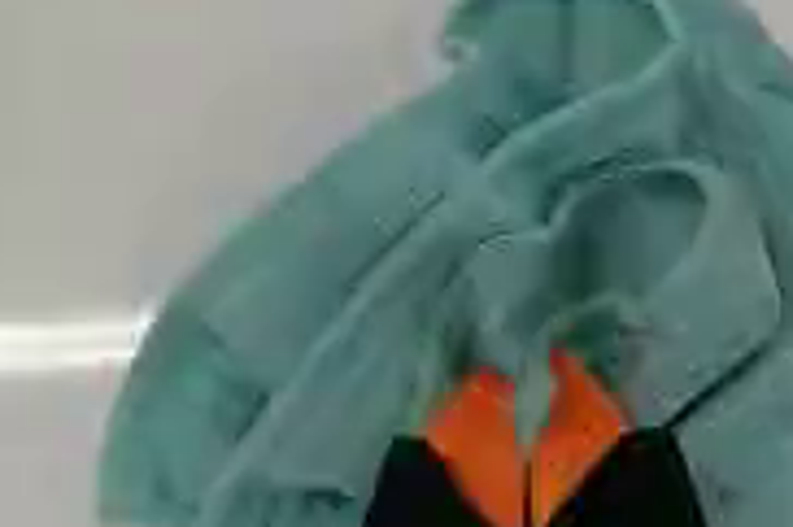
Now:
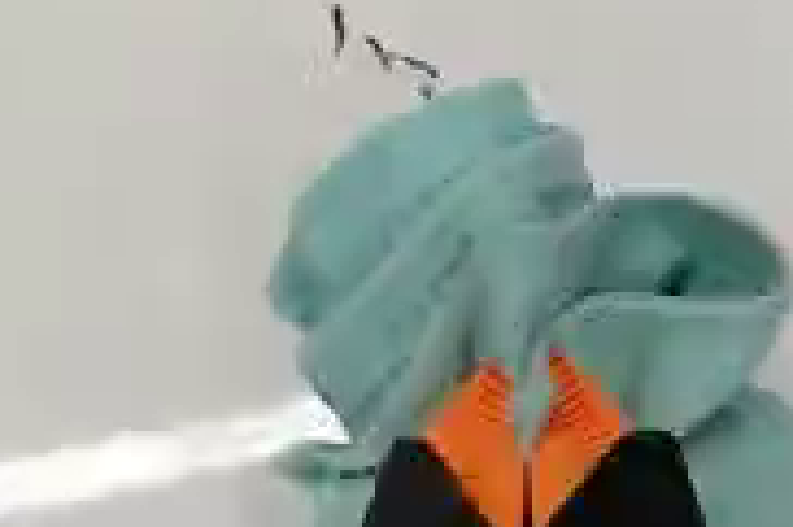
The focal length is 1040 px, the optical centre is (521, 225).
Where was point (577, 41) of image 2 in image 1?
out of view
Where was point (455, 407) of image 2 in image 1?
moved
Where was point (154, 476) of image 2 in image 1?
out of view
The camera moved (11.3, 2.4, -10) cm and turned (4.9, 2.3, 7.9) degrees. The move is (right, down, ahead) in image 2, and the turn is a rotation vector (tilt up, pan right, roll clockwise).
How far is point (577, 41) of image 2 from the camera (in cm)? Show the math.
In image 1: out of view, so can't triangulate
Depth by eye ~ 34.8 cm
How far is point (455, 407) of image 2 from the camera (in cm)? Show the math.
In image 1: it moved, so can't triangulate
Depth by eye ~ 17.0 cm
